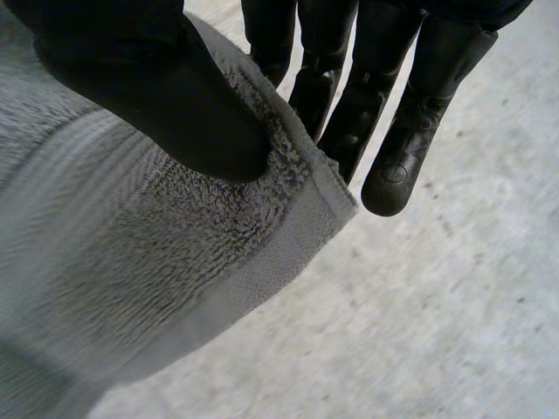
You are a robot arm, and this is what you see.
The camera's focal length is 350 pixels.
- Let me know the depth of point (367,255). [inches] A rough figure will do.
- It's roughly 21 inches from the lens.
- Point (458,323) — depth in inches? A rough figure will do.
- 22 inches or so.
- depth of point (433,257)
[inches] A rough figure will do.
- I'd say 22 inches.
- What depth does the camera see point (422,267) at in inches? A rough figure will do.
- Close to 22 inches.
